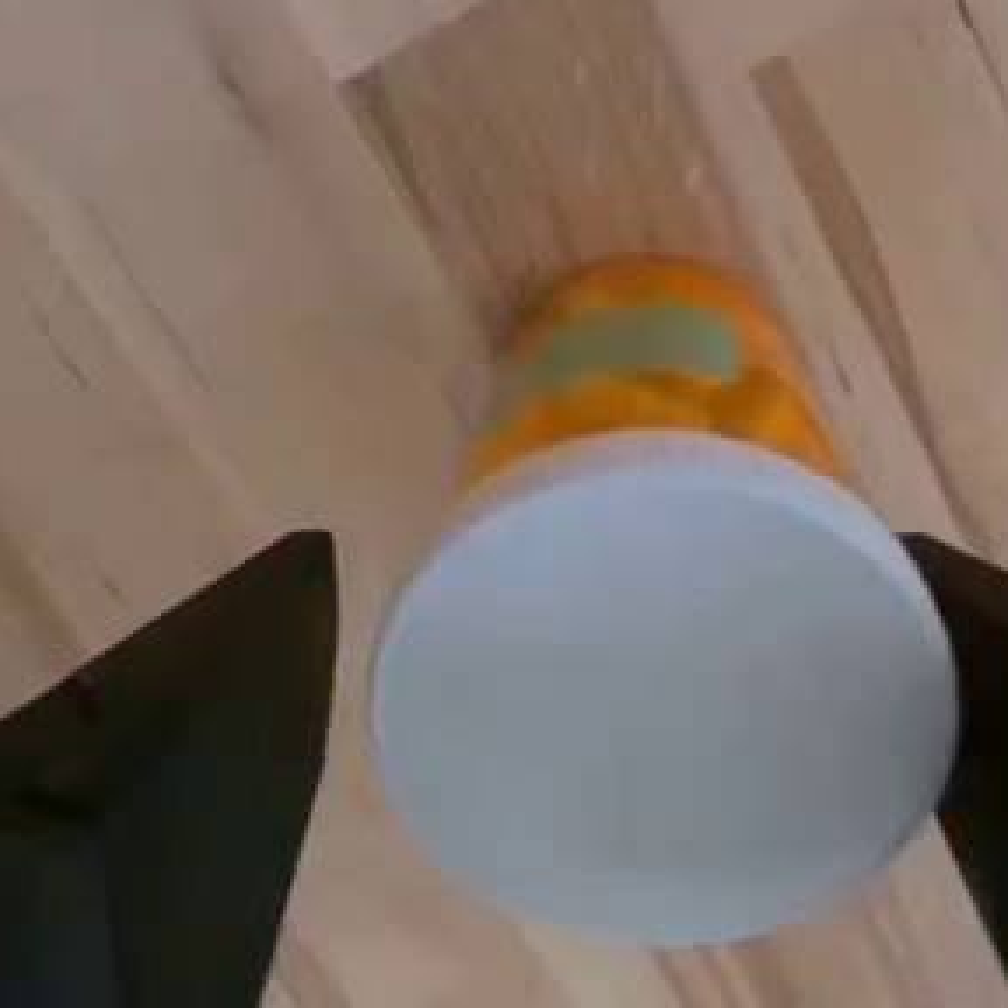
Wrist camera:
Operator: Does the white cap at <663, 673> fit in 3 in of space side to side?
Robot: Yes
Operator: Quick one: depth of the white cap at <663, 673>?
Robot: 84 mm
